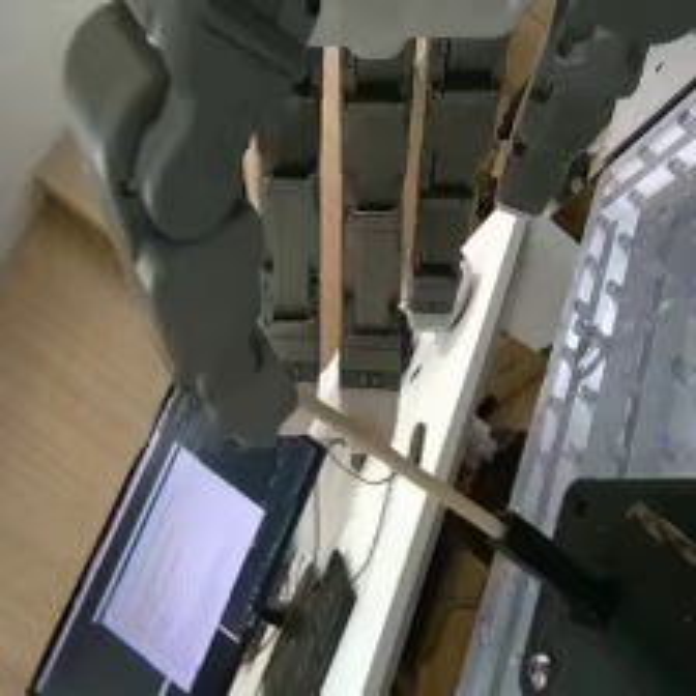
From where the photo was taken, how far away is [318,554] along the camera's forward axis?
92.4cm

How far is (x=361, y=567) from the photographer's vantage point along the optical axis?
2.028ft

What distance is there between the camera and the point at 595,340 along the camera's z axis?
9.15 inches

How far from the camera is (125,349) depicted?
2464 mm

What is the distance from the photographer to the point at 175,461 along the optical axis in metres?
0.84

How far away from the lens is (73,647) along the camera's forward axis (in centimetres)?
77.9

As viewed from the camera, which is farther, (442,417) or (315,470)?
(315,470)

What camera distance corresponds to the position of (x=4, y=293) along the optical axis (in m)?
2.37

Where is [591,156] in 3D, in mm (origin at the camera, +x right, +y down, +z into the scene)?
(1031, -614, 1819)

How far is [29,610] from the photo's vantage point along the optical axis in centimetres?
211.0

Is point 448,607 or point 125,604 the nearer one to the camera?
point 125,604

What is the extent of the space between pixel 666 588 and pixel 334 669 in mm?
530

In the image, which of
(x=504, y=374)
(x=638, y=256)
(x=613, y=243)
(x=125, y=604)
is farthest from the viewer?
(x=504, y=374)

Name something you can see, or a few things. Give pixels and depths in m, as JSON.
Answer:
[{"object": "keyboard", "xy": [312, 629], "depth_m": 0.683}, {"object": "lit monitor", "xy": [187, 560], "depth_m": 0.808}]

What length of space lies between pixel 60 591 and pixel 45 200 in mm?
1624

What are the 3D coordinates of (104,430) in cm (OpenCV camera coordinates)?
(-138.3, 35.4, 235.4)

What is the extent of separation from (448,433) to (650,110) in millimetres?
346

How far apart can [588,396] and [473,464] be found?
84.2 cm
